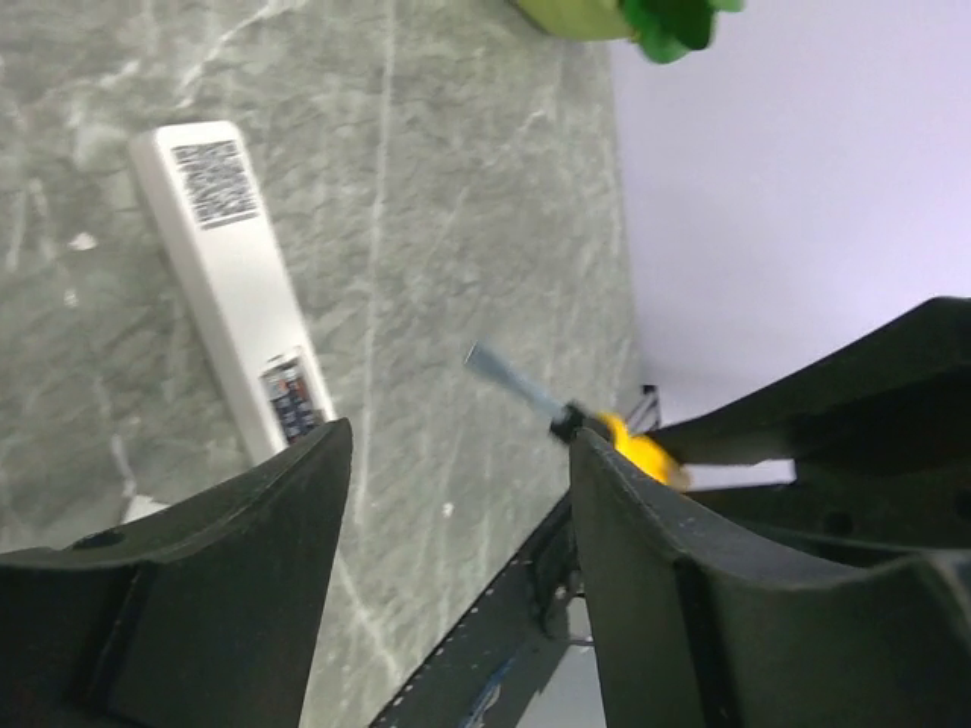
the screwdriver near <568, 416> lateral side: right
